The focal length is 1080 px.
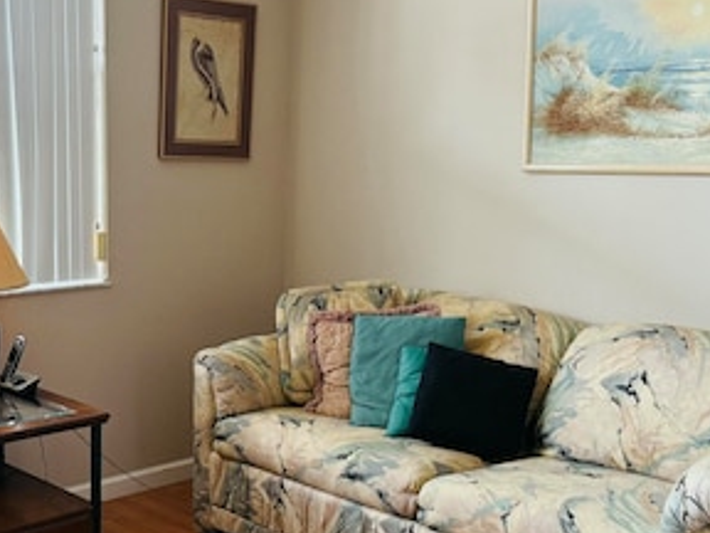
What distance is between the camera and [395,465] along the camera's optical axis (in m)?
3.35

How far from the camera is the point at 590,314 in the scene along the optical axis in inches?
154

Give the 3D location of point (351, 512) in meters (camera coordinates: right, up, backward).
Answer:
(-0.01, -0.78, -3.39)

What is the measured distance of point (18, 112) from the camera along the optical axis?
3.87 metres

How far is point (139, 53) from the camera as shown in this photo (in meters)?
4.25

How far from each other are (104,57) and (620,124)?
6.27 feet

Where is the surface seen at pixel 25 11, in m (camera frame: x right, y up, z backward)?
(-1.20, 0.93, -3.86)

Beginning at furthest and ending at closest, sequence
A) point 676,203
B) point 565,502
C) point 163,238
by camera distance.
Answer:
point 163,238 > point 676,203 > point 565,502

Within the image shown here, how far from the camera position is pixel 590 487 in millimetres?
3119

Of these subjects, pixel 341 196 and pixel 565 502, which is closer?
pixel 565 502

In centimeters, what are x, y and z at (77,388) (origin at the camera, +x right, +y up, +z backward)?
(-110, -48, -415)

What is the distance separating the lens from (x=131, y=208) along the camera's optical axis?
4.28 metres

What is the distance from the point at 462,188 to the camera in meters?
4.25

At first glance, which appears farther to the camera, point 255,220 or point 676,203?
point 255,220

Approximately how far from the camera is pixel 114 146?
420cm

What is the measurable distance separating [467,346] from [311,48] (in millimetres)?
1606

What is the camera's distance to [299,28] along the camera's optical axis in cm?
479

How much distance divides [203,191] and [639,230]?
1.78 meters

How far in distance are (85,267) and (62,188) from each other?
0.33 meters

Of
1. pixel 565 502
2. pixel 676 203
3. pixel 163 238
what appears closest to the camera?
pixel 565 502

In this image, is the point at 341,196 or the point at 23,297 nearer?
the point at 23,297

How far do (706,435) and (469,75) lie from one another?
1639mm

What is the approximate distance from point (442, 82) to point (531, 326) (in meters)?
1.05
